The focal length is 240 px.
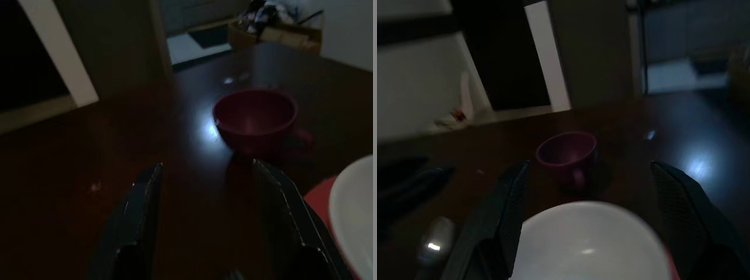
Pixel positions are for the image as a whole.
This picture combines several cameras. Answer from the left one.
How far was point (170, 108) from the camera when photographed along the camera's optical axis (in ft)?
1.38

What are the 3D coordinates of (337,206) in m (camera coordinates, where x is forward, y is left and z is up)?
(0.179, -0.110, -0.049)

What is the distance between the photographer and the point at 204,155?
311mm

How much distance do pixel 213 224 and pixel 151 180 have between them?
16.2cm

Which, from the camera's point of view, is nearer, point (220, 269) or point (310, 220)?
point (310, 220)

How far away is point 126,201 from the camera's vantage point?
78mm

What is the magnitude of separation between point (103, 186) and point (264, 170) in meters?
0.25

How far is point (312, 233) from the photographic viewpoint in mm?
67

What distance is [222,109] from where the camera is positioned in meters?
0.30

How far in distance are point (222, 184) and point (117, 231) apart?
0.689ft

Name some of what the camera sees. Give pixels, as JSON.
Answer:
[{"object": "cup", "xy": [255, 119]}]

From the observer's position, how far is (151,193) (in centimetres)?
8.2

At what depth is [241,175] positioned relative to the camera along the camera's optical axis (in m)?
0.27

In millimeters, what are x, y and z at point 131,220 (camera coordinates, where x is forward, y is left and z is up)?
(70, 17, -23)

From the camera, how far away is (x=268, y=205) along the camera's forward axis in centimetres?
8.8

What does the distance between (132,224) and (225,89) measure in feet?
1.30

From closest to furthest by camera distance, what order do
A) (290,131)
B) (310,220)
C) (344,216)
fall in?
(310,220) < (344,216) < (290,131)
